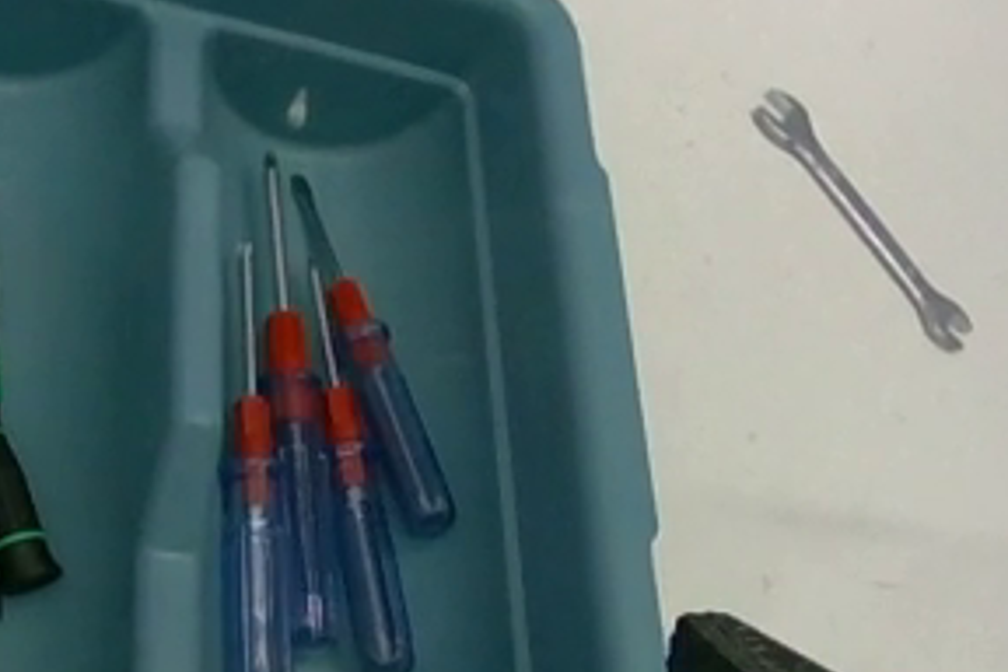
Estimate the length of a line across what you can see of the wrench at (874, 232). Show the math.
True size ≈ 14.7 cm
Opposite edges: (763, 96), (960, 337)
Size in pixels = √((960 - 763)² + (337 - 96)²) = 311 px
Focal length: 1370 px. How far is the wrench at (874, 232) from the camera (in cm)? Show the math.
Distance = focal length · true size / size in pixels = 1370 · 14.7 / 311 = 64.8 cm
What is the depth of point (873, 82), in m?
0.692
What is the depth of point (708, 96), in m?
0.640
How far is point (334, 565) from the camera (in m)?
0.445
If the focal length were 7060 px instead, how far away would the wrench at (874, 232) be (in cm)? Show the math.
Distance = focal length · true size / size in pixels = 7060 · 14.7 / 311 = 333.7 cm
